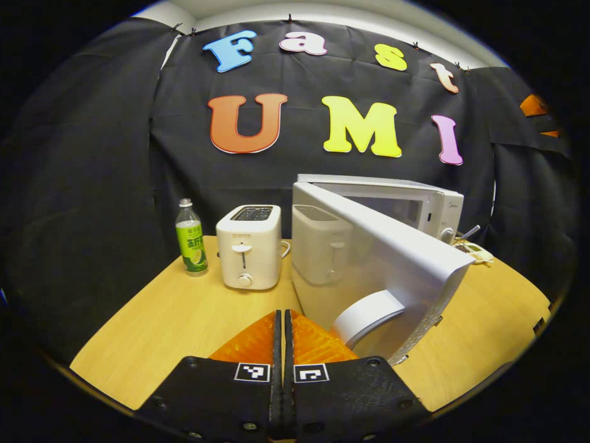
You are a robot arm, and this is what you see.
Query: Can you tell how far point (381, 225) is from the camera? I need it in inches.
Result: Maybe 5.4 in.
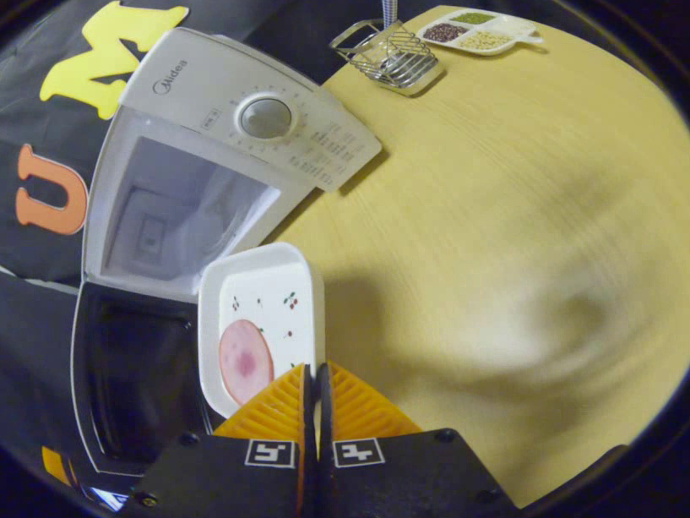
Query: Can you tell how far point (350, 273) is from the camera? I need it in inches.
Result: Maybe 10.5 in.
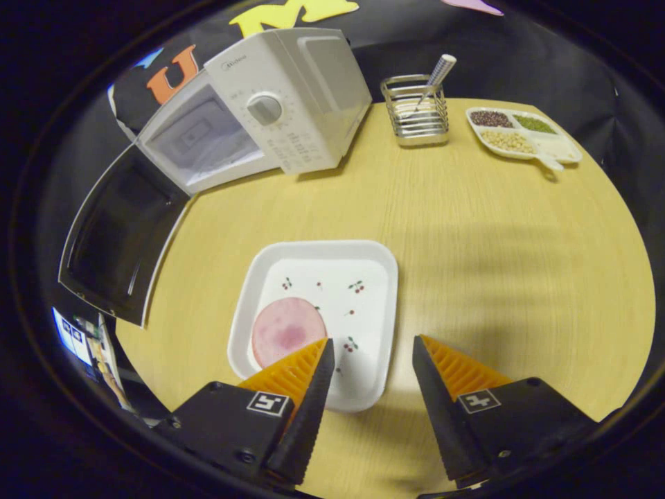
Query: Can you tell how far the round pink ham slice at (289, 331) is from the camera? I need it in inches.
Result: Maybe 7.2 in.
